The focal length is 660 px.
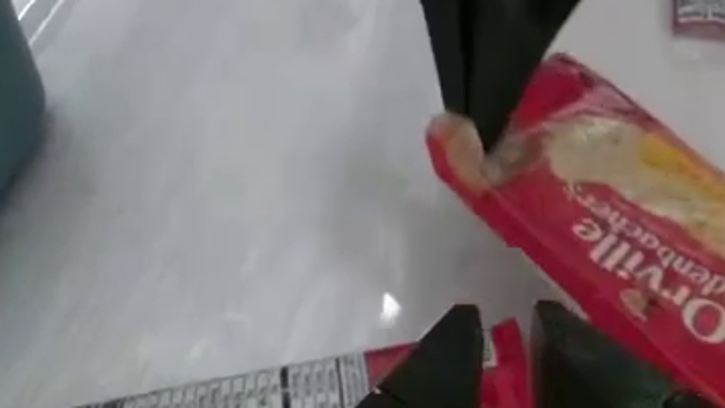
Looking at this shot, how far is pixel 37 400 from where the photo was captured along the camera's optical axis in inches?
9.01

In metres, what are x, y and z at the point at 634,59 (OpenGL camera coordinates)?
(0.132, 0.070, -0.306)

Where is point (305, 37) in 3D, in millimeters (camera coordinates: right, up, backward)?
(-27, 83, -338)

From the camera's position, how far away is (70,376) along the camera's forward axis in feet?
0.765

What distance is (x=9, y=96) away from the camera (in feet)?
0.892

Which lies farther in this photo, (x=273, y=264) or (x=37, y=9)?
(x=37, y=9)

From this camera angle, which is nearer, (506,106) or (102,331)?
(506,106)

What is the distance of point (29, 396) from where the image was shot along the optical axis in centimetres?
23.0

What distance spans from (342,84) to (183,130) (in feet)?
0.242

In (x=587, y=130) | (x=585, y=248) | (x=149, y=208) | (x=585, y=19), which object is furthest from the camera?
(x=585, y=19)

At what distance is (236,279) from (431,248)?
0.074 metres

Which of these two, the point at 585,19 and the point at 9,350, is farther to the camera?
the point at 585,19

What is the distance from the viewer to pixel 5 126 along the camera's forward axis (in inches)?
10.68

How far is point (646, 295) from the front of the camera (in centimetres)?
17.6

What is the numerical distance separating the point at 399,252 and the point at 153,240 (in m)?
0.096

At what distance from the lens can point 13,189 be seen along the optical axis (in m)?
0.290

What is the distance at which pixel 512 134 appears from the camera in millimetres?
207

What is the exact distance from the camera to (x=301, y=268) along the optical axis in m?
0.251

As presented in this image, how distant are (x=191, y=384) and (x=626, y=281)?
14.4 centimetres

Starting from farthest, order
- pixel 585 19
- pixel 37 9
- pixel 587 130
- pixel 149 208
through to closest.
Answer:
1. pixel 37 9
2. pixel 585 19
3. pixel 149 208
4. pixel 587 130

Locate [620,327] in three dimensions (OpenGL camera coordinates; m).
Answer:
(0.072, -0.035, -0.176)

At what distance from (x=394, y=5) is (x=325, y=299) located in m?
0.179

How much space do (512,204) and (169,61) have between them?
209 millimetres
